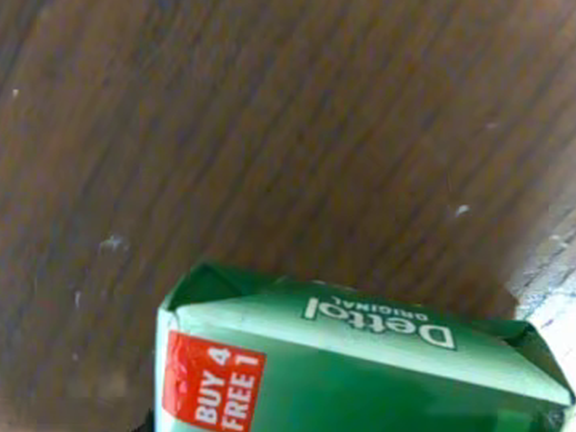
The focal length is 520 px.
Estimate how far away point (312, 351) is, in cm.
6.3
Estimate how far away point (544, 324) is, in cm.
8.8
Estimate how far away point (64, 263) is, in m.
0.09
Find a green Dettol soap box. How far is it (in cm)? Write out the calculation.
Pixel: (364, 413)
Edge pixels: (156, 413), (570, 413)
Size in pixels = 570 − 156 = 414 px
Physical size ≈ 5.3 cm
Depth = focal length × physical size / size in pixels = 520 × 5.3 / 414 = 6.7 cm
